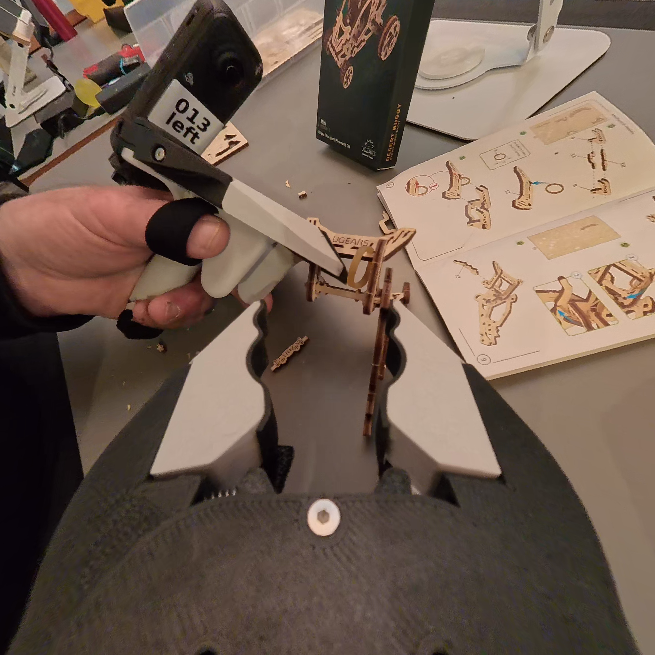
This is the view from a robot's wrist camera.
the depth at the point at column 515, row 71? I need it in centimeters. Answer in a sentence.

The estimated depth of the point at column 515, row 71 from the camera is 25.6 centimetres.

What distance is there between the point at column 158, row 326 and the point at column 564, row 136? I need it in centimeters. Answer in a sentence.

The direct distance between the point at column 158, row 326 and the point at column 564, row 136 works out to 30.4 centimetres.

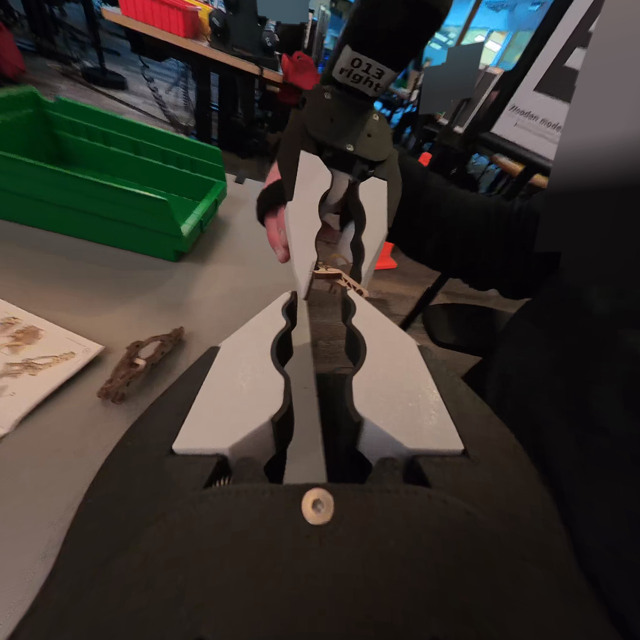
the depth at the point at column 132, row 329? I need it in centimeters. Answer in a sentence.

The estimated depth of the point at column 132, row 329 from the camera is 30.4 centimetres.

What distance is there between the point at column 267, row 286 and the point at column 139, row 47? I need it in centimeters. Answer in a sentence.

The direct distance between the point at column 267, row 286 and the point at column 139, row 47 works out to 173.0 centimetres.

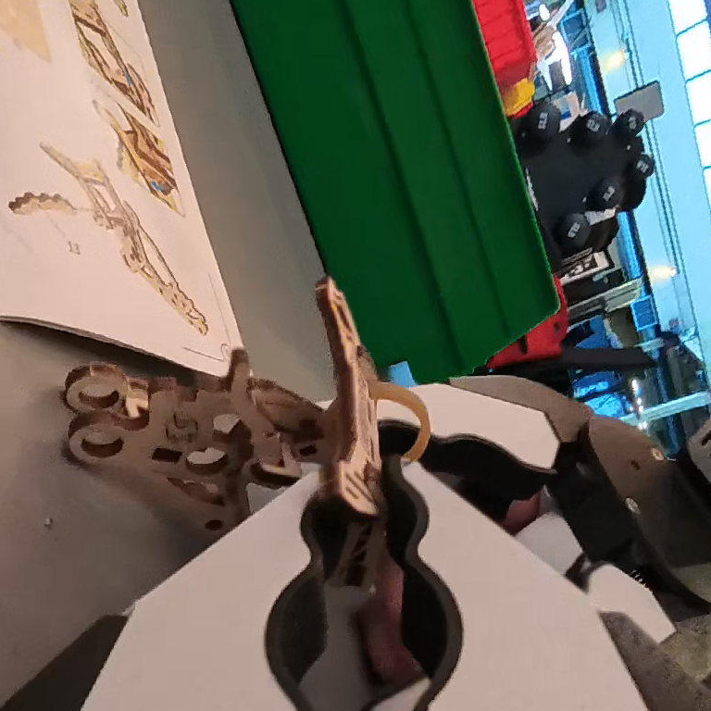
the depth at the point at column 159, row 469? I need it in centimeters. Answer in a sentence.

The estimated depth of the point at column 159, row 469 from the camera is 16.4 centimetres.

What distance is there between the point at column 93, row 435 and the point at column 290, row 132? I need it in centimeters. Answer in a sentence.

The direct distance between the point at column 93, row 435 and the point at column 290, row 132 works out to 26.4 centimetres.

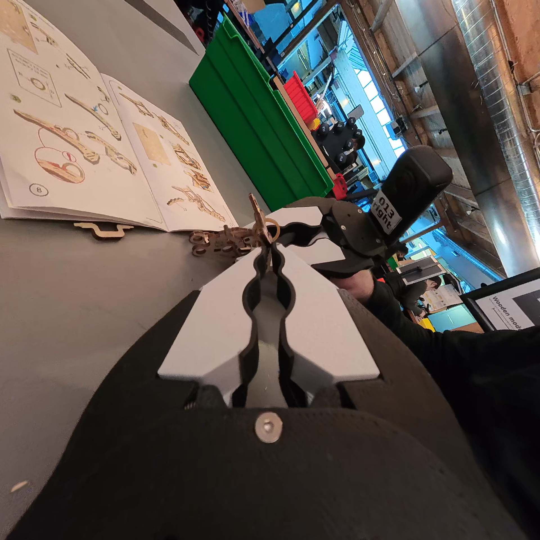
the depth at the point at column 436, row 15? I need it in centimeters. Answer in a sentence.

The estimated depth of the point at column 436, row 15 from the camera is 292.4 centimetres.

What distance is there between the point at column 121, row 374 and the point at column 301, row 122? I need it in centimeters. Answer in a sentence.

The direct distance between the point at column 121, row 374 and the point at column 301, row 122 works out to 180.6 centimetres.

